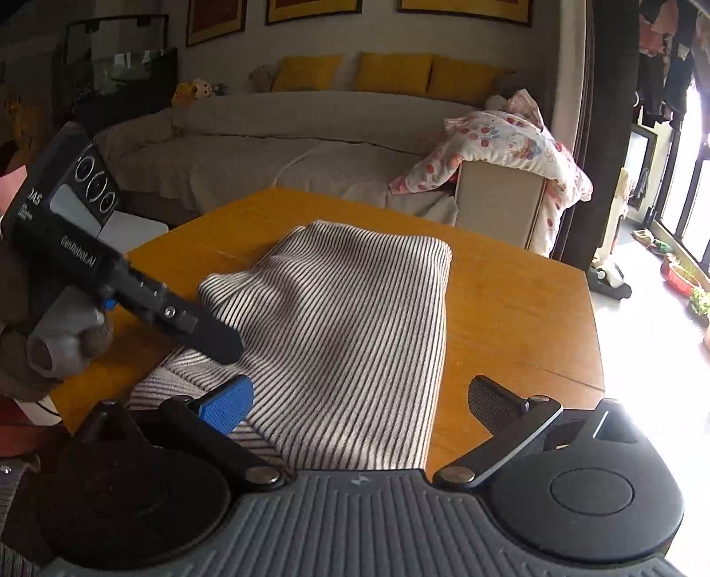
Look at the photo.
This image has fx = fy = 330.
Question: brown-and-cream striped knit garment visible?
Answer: Yes.

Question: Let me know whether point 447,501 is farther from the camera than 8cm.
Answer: No.

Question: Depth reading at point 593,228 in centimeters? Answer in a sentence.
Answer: Point 593,228 lies at roughly 114.7cm from the camera.

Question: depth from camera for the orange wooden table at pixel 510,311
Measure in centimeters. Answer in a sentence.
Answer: The z-distance from the camera to the orange wooden table at pixel 510,311 is 34.1cm.

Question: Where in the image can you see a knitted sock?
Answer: I don't see the knitted sock anywhere in the frame.

